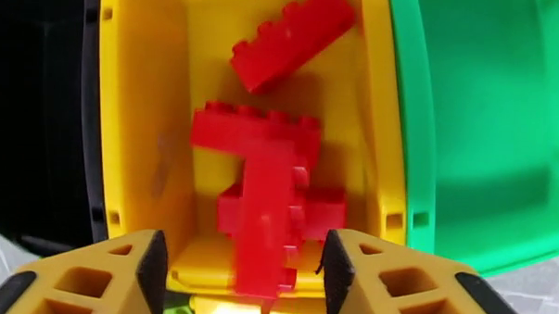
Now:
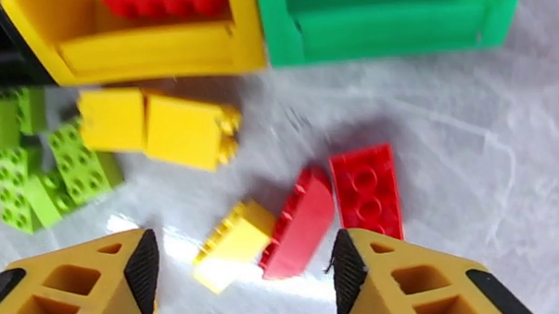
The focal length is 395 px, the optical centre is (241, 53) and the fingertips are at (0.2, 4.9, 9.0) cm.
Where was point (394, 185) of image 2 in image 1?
out of view
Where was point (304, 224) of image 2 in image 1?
out of view
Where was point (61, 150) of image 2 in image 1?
out of view
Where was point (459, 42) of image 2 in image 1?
[547, 255]
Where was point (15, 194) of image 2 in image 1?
out of view
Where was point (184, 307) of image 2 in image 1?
out of view
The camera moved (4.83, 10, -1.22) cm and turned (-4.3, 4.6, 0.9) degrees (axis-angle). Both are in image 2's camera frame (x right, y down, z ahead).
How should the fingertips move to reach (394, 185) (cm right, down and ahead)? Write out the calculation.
In image 1: out of view, so can't triangulate
Depth ≈ 17.7 cm
Right of the camera ≈ 7.7 cm
Down from the camera ≈ 6.6 cm
From the fingertips = (right, down, depth) - fingertips = (7.7, 6.6, 17.7) - (0.2, 4.9, 9.0) = (7.5, 1.7, 8.7) cm
Would closing now pinch that exact spot? no
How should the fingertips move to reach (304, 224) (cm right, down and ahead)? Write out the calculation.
In image 1: out of view, so can't triangulate
Depth ≈ 17.6 cm
Right of the camera ≈ 3.1 cm
Down from the camera ≈ 8.3 cm
From the fingertips = (right, down, depth) - fingertips = (3.1, 8.3, 17.6) - (0.2, 4.9, 9.0) = (2.9, 3.4, 8.6) cm
Would closing now pinch that exact spot? no
